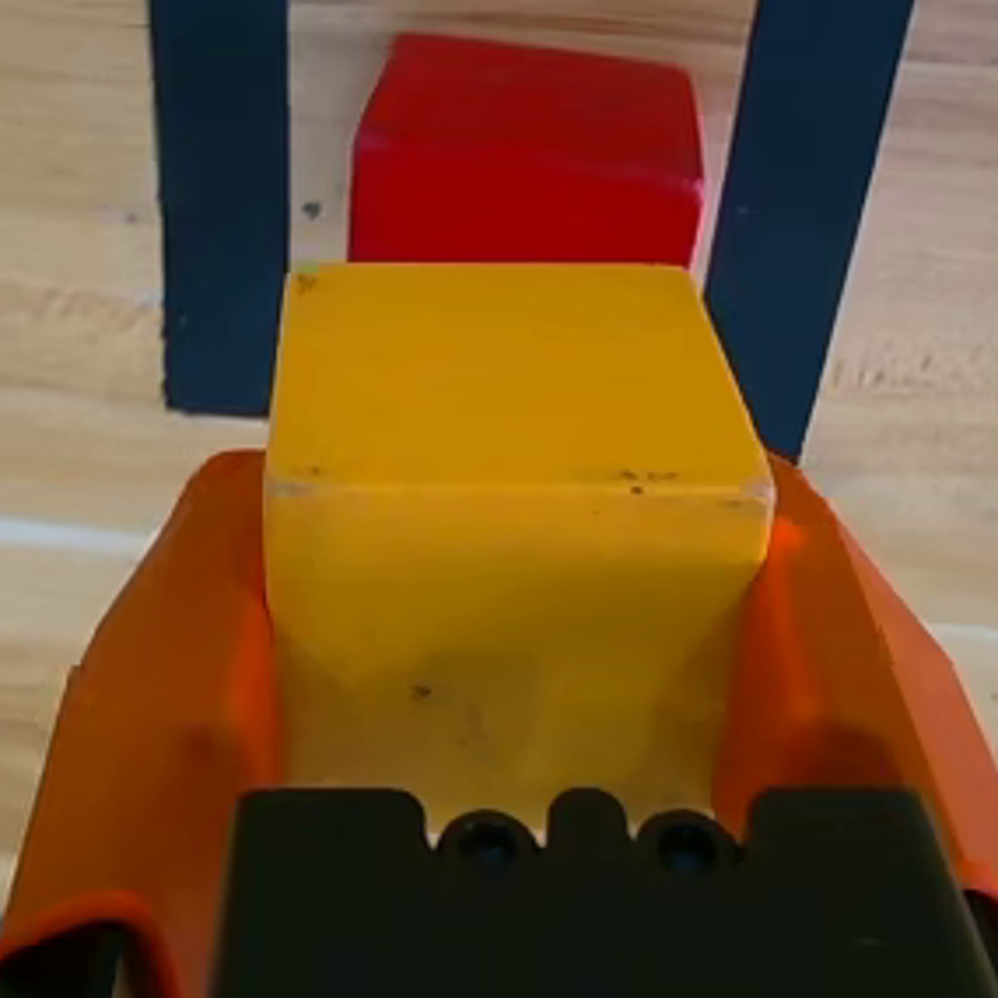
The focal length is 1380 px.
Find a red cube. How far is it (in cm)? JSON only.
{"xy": [495, 155], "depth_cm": 15.1}
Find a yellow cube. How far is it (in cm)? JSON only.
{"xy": [520, 488], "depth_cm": 11.0}
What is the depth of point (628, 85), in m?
0.175
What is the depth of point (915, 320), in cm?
20.1
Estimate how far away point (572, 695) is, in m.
0.121
